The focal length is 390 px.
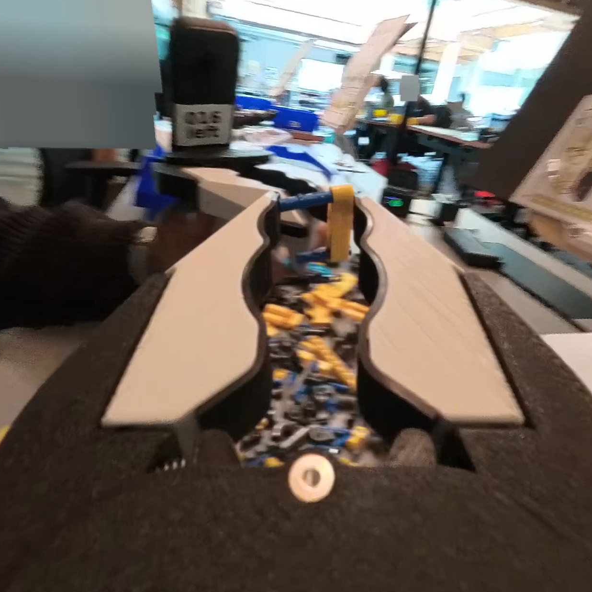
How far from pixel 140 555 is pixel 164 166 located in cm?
20.5

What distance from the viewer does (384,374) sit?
73 millimetres

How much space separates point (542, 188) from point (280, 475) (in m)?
0.421

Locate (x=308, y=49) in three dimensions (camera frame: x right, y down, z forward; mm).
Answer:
(83, -1577, 2222)

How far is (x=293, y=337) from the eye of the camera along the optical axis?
1.188 feet

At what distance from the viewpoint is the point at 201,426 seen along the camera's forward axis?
0.227 feet

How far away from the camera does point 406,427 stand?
74 mm

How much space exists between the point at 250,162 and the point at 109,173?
0.997m

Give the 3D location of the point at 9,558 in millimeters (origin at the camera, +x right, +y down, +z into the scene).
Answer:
(-35, 31, 57)

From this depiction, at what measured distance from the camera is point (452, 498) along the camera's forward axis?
0.177 ft

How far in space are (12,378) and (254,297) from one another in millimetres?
286

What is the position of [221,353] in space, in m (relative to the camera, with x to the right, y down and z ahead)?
(-0.014, 0.010, 0.078)

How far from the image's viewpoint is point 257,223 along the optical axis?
113 millimetres

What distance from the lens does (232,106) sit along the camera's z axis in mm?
257

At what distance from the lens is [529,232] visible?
2451mm

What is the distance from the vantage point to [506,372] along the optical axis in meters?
0.072
